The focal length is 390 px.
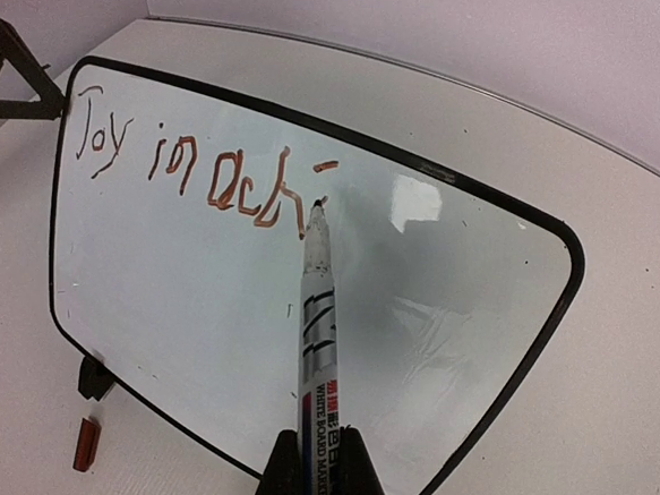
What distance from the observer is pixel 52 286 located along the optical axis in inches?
9.91

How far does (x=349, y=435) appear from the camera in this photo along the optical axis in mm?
83

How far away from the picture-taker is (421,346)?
163 mm

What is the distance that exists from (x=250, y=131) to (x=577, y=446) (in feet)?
1.088

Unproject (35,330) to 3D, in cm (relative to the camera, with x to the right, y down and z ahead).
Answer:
(-27.0, 7.6, 28.3)

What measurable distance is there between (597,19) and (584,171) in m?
0.203

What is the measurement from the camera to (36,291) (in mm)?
303

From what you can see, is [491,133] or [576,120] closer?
[491,133]

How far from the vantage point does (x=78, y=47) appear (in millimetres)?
537

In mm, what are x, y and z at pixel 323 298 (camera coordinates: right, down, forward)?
(-2, 14, 110)

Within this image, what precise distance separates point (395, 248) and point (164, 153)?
0.124m

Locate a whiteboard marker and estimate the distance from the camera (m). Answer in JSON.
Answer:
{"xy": [319, 314], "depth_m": 0.106}

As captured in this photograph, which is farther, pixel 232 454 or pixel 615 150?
pixel 615 150

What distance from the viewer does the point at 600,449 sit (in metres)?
0.244

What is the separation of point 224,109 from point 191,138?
24 mm

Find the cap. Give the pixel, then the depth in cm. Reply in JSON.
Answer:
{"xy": [85, 444], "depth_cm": 22.9}

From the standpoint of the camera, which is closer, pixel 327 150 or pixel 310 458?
pixel 310 458

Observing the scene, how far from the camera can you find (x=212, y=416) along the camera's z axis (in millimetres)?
220

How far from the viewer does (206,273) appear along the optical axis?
19.3 cm
